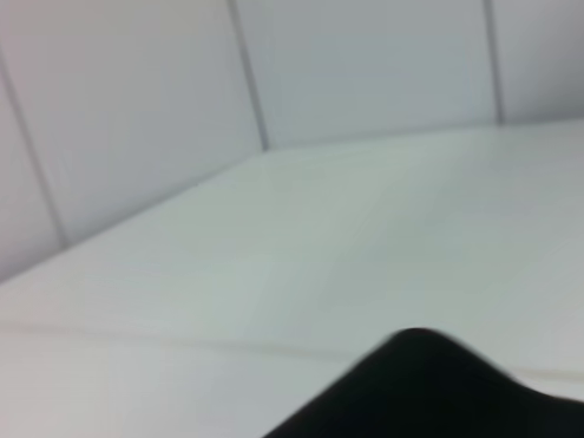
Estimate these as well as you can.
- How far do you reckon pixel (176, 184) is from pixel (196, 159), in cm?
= 5.4
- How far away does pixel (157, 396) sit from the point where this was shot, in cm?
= 47.1
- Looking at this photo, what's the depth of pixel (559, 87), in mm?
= 902
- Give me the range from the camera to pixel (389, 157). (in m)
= 0.966
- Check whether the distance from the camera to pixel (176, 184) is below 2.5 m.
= yes
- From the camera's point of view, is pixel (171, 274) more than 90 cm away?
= no
